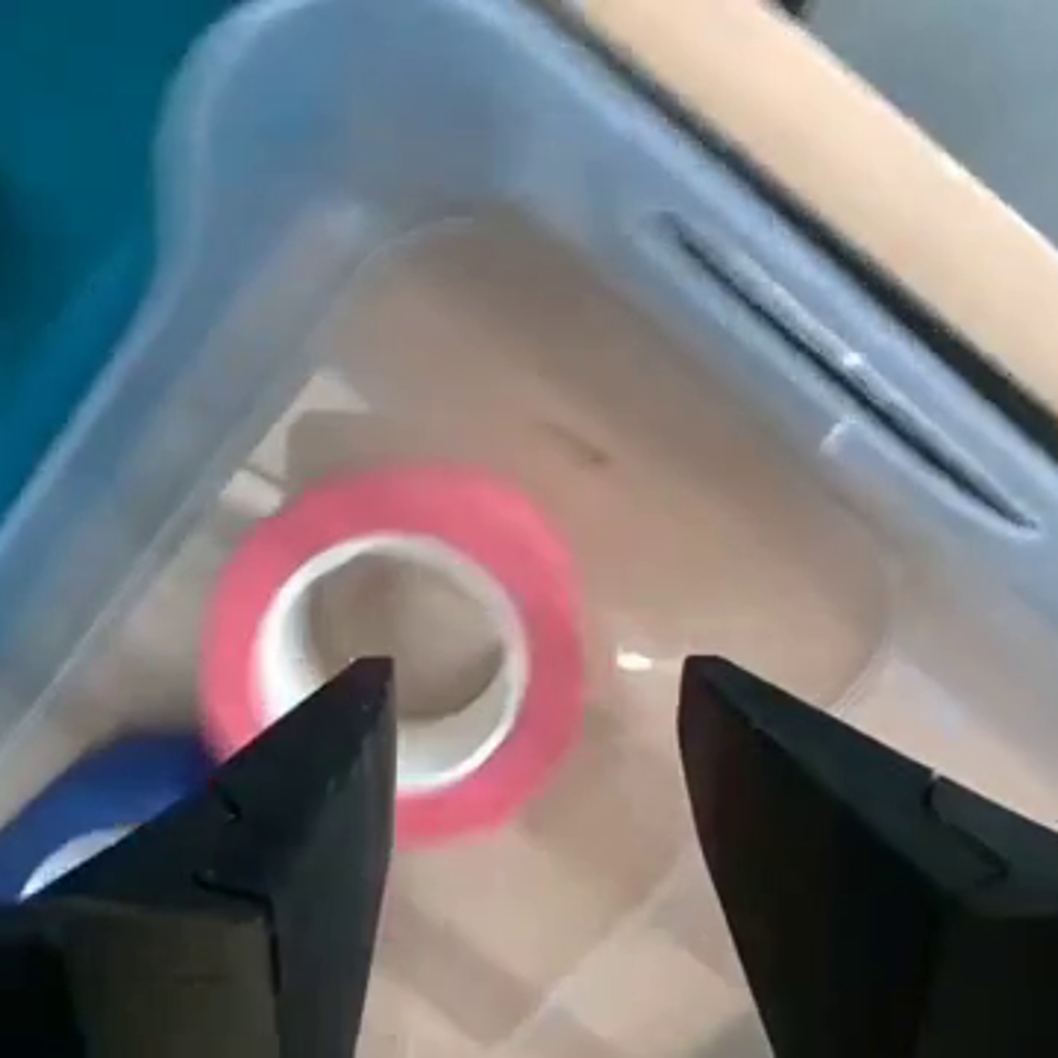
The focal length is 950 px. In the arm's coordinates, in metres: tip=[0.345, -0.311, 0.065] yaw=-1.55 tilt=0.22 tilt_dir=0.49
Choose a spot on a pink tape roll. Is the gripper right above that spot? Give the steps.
Pink tape roll: at (433, 515)
Spot straight below the gripper: (556, 610)
Offset right in the image ≈ -0.020 m
Offset up in the image ≈ 0.014 m
Image right, in the arm's axes = (cos(yaw), sin(yaw)) = (cos(-1.55), sin(-1.55)) = (0.021, -1.000)
Image up, in the arm's axes = (-sin(yaw), cos(yaw)) = (1.000, 0.021)
Move = offset right × image right + offset up × image up = -0.020 × (0.021, -1.000) + 0.014 × (1.000, 0.021) = (0.014, 0.020) m
Target = tip + move = (0.345, -0.311) + (0.014, 0.020) = (0.359, -0.291) m
Distance to move = √(0.014² + 0.020²) = 0.024 m
Lined up (within 0.02 m)? 0.024 ≥ 0.02, so no
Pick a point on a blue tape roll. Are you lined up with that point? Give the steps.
Blue tape roll: at (139, 774)
Spot straight below the gripper: (556, 610)
Offset right in the image ≈ -0.077 m
Offset up in the image ≈ -0.036 m
Image right, in the arm's axes = (cos(yaw), sin(yaw)) = (cos(-1.55), sin(-1.55)) = (0.021, -1.000)
Image up, in the arm's axes = (-sin(yaw), cos(yaw)) = (1.000, 0.021)
Move = offset right × image right + offset up × image up = -0.077 × (0.021, -1.000) + (-0.036) × (1.000, 0.021) = (-0.038, 0.076) m
Target = tip + move = (0.345, -0.311) + (-0.038, 0.076) = (0.307, -0.235) m
Distance to move = √((-0.038)² + 0.076²) = 0.085 m
Lined up (within 0.02 m)? 0.085 ≥ 0.02, so no
